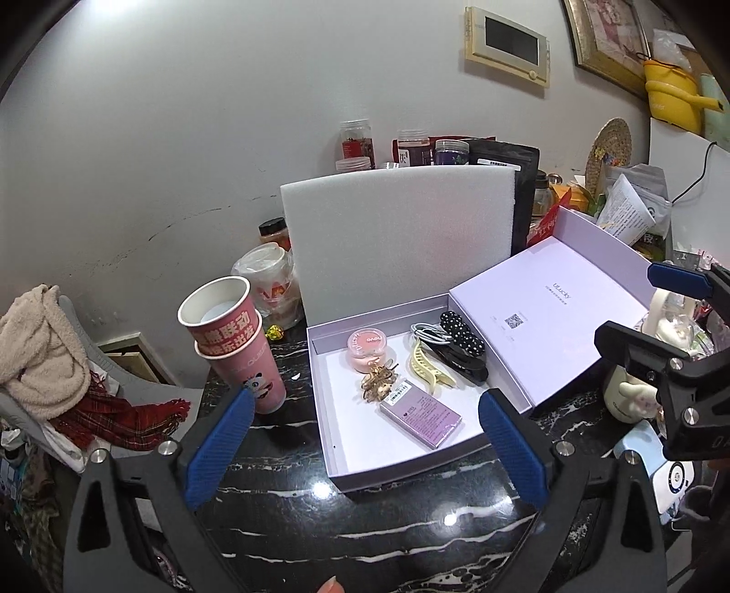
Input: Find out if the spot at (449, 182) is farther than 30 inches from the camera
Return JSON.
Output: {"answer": false}
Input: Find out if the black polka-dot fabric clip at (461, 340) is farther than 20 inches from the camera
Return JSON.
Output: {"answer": false}
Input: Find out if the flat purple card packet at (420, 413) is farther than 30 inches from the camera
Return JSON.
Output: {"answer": false}
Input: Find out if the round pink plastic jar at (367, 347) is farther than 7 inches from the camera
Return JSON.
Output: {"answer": true}
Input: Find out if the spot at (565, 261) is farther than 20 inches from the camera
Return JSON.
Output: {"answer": false}
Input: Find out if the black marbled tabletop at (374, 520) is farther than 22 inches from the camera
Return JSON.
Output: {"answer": false}
